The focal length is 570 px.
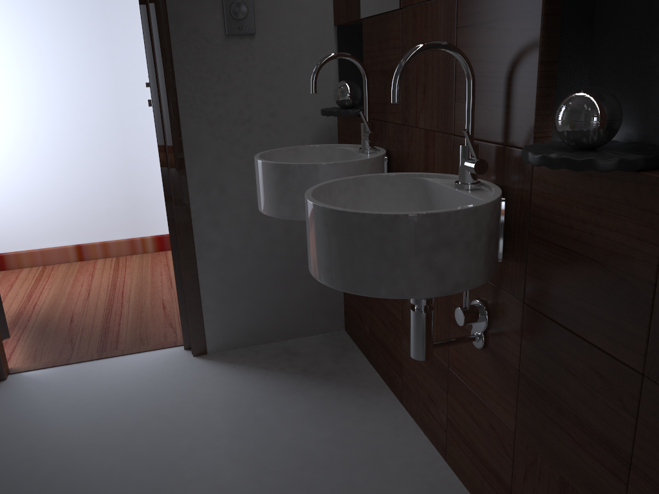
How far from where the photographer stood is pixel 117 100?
136 inches

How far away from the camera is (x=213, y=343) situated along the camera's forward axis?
2.38 m

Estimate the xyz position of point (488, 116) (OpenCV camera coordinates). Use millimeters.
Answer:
(345, -284, 1237)

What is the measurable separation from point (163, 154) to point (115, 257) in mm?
1736

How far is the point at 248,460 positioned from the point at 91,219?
242 cm

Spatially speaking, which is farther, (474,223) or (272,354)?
(272,354)

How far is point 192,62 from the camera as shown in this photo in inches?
80.9

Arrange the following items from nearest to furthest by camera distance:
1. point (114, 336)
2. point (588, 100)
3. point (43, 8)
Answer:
1. point (588, 100)
2. point (114, 336)
3. point (43, 8)

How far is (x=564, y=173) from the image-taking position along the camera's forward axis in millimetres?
1029

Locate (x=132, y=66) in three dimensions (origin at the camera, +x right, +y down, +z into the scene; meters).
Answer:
(-1.18, -1.09, 3.44)

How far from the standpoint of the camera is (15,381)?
2234 mm

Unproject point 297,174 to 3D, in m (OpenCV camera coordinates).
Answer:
(-0.09, -0.21, 1.62)

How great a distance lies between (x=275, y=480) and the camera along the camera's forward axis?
1.64 meters

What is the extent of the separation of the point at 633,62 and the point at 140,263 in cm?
311

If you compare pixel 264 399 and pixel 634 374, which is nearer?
pixel 634 374

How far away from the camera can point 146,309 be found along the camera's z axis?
2.85 metres

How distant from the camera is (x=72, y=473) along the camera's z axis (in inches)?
67.1

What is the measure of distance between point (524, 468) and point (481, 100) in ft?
2.71

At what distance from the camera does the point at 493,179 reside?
1249 mm

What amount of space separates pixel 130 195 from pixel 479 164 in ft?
9.56

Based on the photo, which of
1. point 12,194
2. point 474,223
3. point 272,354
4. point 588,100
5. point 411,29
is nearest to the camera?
point 588,100

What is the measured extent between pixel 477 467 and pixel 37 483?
126cm

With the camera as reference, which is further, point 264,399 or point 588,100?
point 264,399
